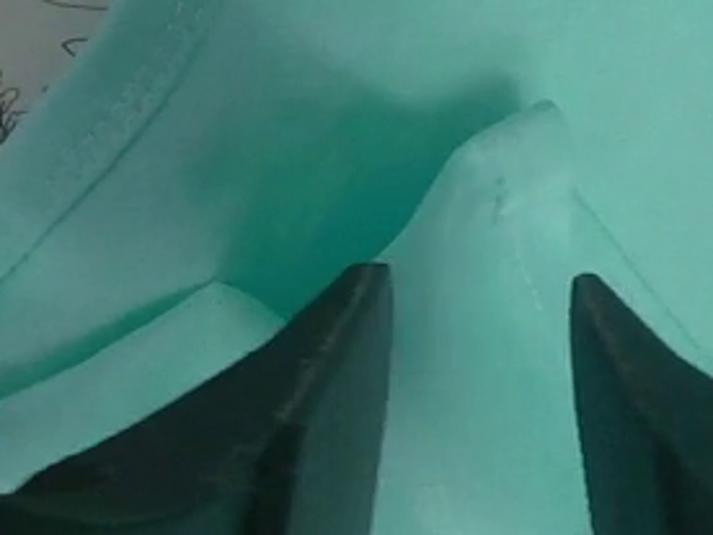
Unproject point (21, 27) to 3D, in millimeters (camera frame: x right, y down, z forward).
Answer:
(-53, -38, 165)

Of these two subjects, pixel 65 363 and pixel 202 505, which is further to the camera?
pixel 65 363

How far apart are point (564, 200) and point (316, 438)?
0.309 feet

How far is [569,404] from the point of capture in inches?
7.20

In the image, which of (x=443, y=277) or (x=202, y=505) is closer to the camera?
(x=202, y=505)

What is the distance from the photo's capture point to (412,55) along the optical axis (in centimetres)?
17.7

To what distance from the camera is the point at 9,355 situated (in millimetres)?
183

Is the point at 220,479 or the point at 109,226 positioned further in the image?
the point at 109,226

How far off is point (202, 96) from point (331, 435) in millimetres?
79

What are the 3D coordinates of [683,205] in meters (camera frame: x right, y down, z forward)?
(0.067, -0.013, 0.203)

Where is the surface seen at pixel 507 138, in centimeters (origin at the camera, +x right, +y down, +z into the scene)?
(2.6, -2.2, 17.1)

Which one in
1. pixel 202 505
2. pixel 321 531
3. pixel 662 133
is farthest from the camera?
pixel 662 133

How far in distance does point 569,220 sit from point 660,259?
0.105ft

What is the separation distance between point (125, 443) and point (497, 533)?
0.351ft

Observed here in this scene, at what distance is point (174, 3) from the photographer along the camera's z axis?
0.540 feet

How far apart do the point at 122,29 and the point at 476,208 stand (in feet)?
0.21

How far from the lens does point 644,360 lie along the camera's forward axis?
104 mm

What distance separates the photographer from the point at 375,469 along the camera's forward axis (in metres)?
0.16

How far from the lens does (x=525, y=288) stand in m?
0.17

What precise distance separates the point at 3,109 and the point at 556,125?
9.3cm

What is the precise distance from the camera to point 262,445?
0.281ft

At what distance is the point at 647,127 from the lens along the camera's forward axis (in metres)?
0.19

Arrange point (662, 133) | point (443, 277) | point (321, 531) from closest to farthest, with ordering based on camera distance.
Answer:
1. point (321, 531)
2. point (443, 277)
3. point (662, 133)
